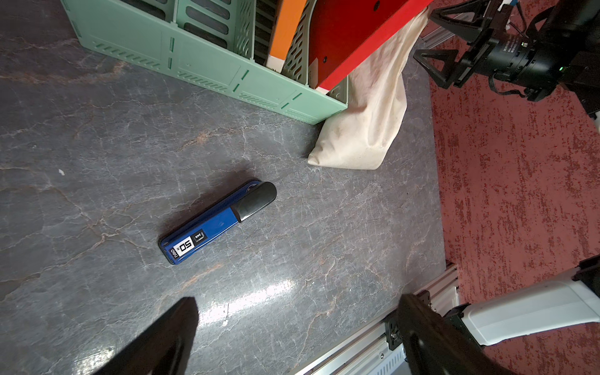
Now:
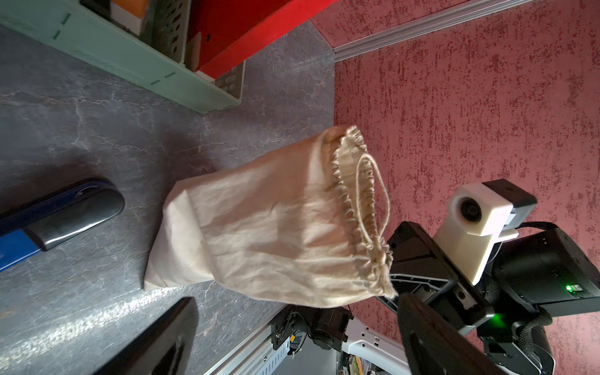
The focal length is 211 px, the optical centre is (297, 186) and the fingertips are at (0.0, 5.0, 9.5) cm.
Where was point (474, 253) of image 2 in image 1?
out of view
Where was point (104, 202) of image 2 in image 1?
[266, 191]
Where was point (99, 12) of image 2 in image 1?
[262, 64]
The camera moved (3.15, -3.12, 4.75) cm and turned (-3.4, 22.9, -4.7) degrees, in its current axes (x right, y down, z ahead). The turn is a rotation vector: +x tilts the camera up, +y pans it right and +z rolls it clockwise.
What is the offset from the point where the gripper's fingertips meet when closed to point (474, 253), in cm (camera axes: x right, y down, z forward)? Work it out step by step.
Match in image 1: out of view, so can't triangulate
Depth by eye ≈ 18.5 cm
Right of the camera ≈ 15.5 cm
Down from the camera ≈ 5.5 cm
Offset = (right, down, depth) - fingertips = (15.5, 5.5, 18.5) - (0.0, 5.0, 9.5) = (15.5, 0.5, 9.0) cm
If I closed now, would that point be between the fingertips? no
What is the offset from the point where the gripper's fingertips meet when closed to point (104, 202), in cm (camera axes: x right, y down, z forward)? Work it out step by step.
Match in image 1: (266, 191)
Lens distortion: small
Corrected for the turn = (266, 191) rotated by (3.4, -22.9, 4.7) degrees = (169, 171)
Disparity in x = 169 - 104 = 65 px
Pixels from centre = 169 - 297 = -128 px
Depth = (focal length × move right - pixels from centre × move ahead) / disparity = (211 × 3.15 - (-128) × 4.75) / 65 = (664.65 - (-608)) / 65 = 1272.65 / 65 = 19.6 cm
Right of the camera = (x - centre x) × depth / focal length = (104 - 297) × 19.6 / 211 = -17.9 cm
Down from the camera = (y - centre y) × depth / focal length = (202 - 186) × 19.6 / 211 = 1.5 cm
Offset = (right, down, depth) - fingertips = (-17.9, 1.5, 19.6) - (0.0, 5.0, 9.5) = (-17.9, -3.5, 10.1) cm
If I closed now, would that point be between the fingertips? no
